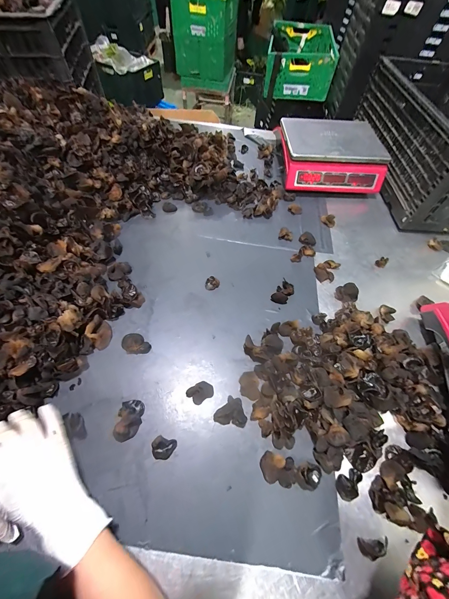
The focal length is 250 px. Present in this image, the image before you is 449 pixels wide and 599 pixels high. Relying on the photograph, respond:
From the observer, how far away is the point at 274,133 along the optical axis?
1.049 meters

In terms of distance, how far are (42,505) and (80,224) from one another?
1.765 feet

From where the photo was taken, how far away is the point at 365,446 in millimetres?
404

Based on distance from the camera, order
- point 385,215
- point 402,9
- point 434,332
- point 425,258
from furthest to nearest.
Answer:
1. point 402,9
2. point 385,215
3. point 425,258
4. point 434,332

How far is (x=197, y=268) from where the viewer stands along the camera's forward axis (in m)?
0.606

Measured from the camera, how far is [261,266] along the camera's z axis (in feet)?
2.037

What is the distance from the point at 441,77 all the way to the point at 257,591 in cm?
203.2

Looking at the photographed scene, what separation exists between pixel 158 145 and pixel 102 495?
0.828 m

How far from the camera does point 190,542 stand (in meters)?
0.347

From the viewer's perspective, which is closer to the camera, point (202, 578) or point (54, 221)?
point (202, 578)

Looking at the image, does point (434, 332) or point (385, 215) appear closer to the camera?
point (434, 332)

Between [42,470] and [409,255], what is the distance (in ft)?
3.108

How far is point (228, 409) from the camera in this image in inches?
16.98

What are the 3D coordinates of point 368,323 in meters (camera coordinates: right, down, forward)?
(0.301, 0.050, 0.515)

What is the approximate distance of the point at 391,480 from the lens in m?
0.389

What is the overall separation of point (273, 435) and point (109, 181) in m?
0.722

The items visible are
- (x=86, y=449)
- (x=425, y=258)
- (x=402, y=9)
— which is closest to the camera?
(x=86, y=449)

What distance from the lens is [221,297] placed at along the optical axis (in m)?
0.570

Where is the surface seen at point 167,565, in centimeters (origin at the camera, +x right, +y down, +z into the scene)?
(-7.8, 36.0, 33.4)

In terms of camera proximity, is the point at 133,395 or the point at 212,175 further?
the point at 212,175

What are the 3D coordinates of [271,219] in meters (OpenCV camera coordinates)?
(0.141, -0.238, 0.738)

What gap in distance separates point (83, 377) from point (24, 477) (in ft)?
0.535

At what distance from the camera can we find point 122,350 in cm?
48.3
